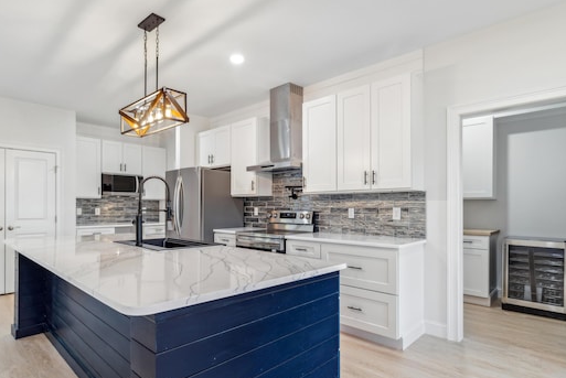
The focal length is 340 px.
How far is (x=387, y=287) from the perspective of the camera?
2.71 metres

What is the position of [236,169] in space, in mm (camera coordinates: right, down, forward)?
(-612, -253, 4418)

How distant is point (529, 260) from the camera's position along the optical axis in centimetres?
380

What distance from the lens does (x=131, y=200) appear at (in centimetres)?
590

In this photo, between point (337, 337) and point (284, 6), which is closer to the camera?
point (337, 337)

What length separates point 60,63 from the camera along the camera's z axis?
10.5 feet

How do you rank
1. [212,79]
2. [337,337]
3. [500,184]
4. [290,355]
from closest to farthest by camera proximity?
[290,355]
[337,337]
[212,79]
[500,184]

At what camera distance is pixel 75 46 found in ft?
9.46

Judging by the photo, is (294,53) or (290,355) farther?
(294,53)

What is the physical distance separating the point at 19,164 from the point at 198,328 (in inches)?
176

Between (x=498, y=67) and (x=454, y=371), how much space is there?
230 centimetres

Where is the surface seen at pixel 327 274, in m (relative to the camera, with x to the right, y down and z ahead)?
(0.22, 0.43, 1.69)

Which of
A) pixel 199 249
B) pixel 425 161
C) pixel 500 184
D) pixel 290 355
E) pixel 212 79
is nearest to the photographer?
pixel 290 355

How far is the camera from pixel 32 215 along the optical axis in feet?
14.0

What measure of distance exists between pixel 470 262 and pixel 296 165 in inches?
91.7

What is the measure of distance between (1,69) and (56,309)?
2.53 m

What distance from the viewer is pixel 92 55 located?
3052 millimetres

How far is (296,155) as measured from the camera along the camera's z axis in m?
3.83

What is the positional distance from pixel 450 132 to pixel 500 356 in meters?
1.79

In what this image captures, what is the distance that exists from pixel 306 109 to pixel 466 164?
2.22m

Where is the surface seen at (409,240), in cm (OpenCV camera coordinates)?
(110, 46, 303)

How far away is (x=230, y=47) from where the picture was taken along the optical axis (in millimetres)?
3033

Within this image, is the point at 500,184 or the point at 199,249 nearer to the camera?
the point at 199,249
